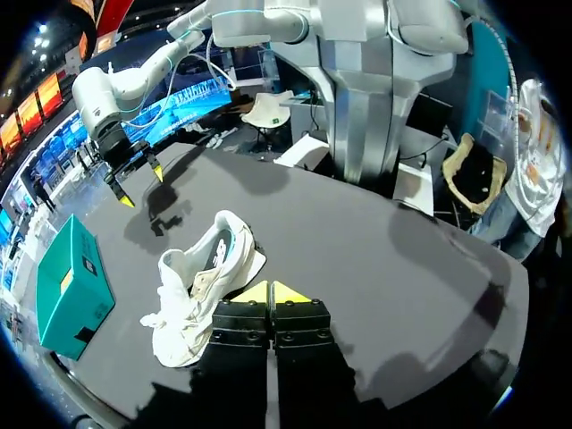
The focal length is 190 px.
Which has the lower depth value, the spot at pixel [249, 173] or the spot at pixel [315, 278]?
the spot at pixel [315, 278]
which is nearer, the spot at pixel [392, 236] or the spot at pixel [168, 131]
the spot at pixel [392, 236]
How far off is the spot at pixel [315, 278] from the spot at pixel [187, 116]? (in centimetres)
approx. 285.5cm
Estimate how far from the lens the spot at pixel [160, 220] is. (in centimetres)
approx. 47.0cm
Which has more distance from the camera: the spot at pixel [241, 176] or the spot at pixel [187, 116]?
the spot at pixel [187, 116]
